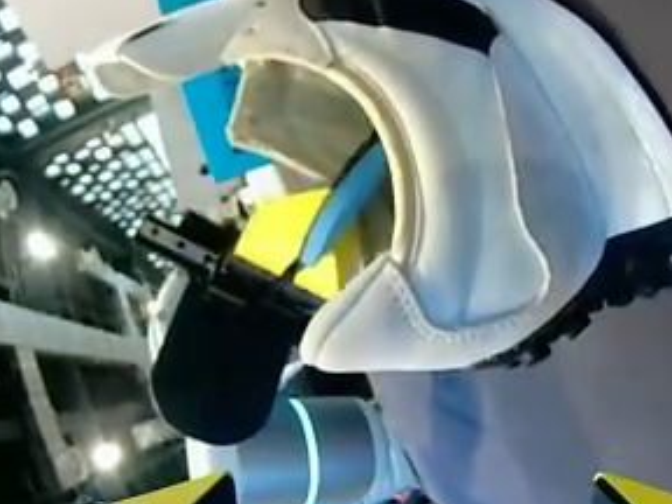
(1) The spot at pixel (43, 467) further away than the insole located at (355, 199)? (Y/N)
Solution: Y
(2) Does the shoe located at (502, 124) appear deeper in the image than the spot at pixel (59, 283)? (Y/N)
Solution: N
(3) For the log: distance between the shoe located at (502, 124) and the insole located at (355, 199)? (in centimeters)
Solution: 5.4 centimeters
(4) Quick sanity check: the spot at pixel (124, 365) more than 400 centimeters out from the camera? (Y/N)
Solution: Y
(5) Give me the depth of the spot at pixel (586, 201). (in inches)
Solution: 4.8 inches
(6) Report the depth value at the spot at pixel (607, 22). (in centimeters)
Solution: 12.9 centimeters
